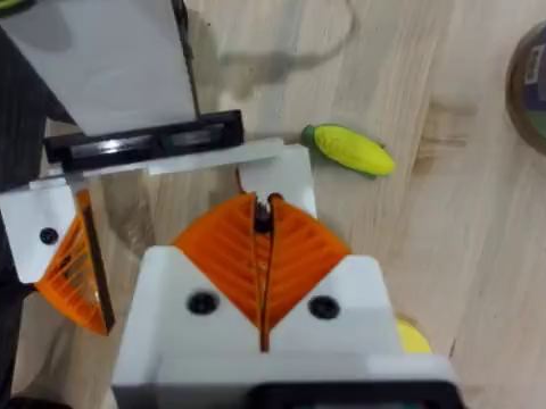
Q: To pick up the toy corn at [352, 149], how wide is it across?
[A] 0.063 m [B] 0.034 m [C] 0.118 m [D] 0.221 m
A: B
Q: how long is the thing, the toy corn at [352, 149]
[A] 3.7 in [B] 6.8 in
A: A
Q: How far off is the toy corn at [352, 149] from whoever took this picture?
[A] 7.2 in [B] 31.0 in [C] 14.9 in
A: C
